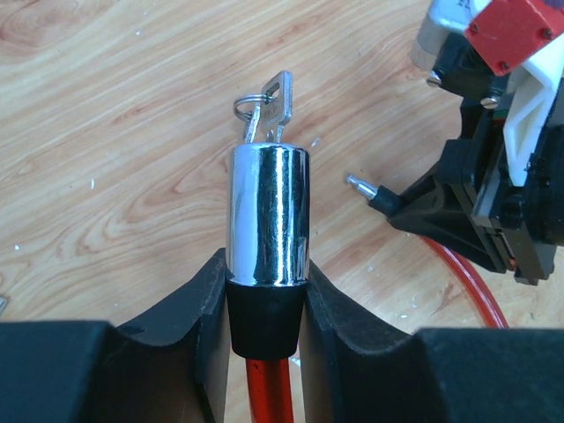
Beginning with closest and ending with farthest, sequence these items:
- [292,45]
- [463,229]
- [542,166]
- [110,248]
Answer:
1. [542,166]
2. [463,229]
3. [110,248]
4. [292,45]

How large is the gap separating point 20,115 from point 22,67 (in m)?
0.039

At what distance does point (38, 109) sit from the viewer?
0.271 meters

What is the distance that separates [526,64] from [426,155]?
0.184 m

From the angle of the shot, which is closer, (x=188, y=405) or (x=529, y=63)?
(x=188, y=405)

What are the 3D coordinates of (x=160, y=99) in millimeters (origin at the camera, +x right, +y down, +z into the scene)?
(-92, -85, 285)

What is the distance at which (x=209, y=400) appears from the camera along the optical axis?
80mm

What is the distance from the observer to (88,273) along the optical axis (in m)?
0.251

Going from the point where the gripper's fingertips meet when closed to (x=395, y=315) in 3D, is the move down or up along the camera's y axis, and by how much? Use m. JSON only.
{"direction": "down", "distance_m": 0.054}

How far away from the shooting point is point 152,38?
29.5 centimetres

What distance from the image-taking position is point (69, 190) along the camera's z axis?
261 mm

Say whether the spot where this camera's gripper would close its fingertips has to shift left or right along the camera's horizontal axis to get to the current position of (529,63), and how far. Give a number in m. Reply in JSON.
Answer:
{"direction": "right", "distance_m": 0.084}

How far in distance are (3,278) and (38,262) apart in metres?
0.024

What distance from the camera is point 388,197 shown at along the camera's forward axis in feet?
0.900

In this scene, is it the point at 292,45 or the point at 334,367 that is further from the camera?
the point at 292,45

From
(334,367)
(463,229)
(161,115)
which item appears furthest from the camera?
(161,115)

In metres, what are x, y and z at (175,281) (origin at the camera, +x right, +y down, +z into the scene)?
(-0.073, 0.048, 0.257)

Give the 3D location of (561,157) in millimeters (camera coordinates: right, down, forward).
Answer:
(116, -23, 161)

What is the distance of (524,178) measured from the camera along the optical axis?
15.5 cm

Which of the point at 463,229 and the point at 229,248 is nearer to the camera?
the point at 229,248

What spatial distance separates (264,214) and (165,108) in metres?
0.215

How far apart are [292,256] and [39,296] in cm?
21.9

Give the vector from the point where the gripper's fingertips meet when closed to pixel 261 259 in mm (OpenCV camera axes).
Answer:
(0, -7, -47)

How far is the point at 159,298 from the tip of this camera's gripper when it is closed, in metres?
0.135

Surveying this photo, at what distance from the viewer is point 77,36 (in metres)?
0.288

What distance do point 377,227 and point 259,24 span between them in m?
0.189

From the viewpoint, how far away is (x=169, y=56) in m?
0.294
